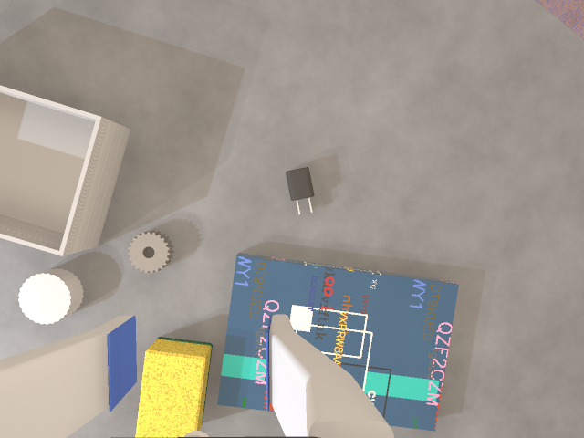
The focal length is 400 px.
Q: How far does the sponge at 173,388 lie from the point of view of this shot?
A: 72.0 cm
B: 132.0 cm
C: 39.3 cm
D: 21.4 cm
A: C: 39.3 cm
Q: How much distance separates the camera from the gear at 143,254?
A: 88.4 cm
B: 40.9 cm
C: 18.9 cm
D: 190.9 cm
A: B: 40.9 cm
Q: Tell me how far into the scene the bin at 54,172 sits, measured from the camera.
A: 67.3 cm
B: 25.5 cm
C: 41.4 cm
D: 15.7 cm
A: C: 41.4 cm
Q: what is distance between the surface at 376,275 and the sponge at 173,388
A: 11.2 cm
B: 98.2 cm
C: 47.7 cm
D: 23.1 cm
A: D: 23.1 cm
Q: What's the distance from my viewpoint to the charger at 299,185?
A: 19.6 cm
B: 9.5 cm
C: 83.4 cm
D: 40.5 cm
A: D: 40.5 cm
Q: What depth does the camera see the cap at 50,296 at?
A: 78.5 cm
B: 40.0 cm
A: B: 40.0 cm
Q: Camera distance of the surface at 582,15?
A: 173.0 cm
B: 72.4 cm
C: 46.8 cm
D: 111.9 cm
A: D: 111.9 cm
